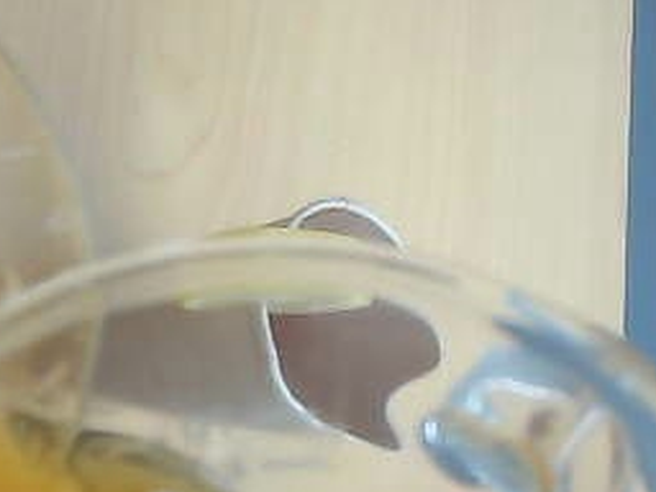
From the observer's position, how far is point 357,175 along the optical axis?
1.633 ft

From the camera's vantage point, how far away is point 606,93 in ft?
2.386

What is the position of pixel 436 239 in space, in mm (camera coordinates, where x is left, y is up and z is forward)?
(-51, 3, 544)

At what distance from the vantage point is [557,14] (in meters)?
0.680

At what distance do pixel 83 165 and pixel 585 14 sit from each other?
430mm

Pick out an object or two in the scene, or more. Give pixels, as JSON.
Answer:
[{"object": "tilted cup", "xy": [616, 488]}]

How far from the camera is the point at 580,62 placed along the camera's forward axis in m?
0.700

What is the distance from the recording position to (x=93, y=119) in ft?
1.257

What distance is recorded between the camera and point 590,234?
2.245ft

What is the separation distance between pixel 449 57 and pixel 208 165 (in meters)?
0.191

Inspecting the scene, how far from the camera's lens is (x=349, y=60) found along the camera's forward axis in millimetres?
502

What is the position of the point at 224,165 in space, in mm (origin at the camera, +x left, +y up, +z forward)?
(38, 30, 431)

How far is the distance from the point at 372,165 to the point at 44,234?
0.183 metres

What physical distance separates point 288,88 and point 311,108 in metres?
0.016

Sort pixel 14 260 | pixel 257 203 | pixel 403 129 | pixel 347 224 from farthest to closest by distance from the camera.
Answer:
pixel 403 129
pixel 347 224
pixel 257 203
pixel 14 260

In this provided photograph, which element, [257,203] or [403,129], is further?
[403,129]

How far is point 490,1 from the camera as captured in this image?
61.5 cm
